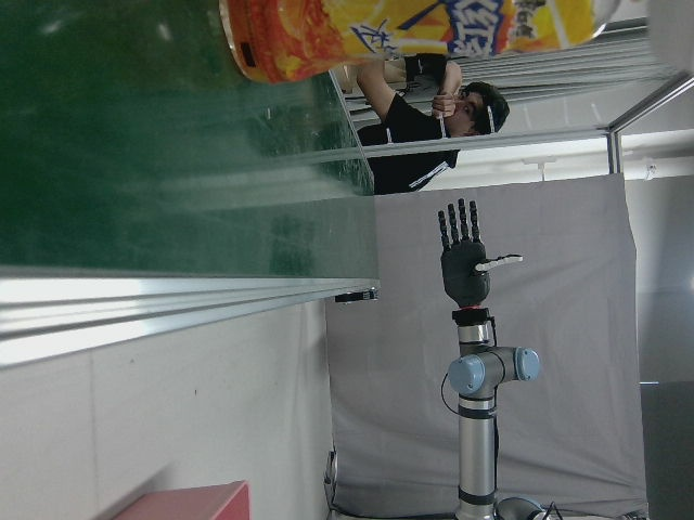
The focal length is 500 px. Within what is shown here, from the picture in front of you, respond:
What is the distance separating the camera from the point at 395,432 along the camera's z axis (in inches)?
60.70

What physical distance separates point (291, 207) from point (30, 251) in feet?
0.83

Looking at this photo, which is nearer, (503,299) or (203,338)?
(203,338)

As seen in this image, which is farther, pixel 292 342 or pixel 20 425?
pixel 292 342

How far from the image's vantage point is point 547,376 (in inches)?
58.75

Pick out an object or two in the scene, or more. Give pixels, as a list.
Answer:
- person (434, 120)

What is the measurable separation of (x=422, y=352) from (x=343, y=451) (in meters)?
0.40

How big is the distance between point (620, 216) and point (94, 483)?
1510 millimetres

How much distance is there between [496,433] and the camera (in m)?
1.07

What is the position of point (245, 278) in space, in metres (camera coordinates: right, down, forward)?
(-0.051, 0.010, 0.247)

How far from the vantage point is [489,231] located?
1.54m

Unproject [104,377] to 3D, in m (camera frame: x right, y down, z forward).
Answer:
(-0.225, 0.109, 0.461)

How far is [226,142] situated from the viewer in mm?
227

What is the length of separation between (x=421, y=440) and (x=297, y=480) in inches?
21.12

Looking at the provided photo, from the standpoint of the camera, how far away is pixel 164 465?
554 mm

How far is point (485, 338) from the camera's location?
1.16 meters

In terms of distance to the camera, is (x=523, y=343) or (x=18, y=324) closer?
(x=18, y=324)

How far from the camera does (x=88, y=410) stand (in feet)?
1.43
